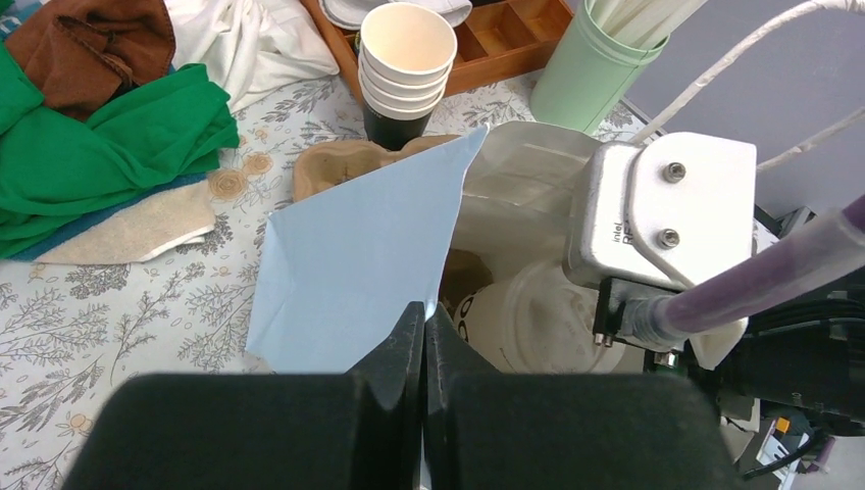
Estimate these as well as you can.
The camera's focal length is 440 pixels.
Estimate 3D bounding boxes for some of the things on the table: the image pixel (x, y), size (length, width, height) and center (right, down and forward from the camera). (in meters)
1. beige cloth: [163, 221], [0.157, 0.052, 0.040], [-0.285, -0.006, 0.419] m

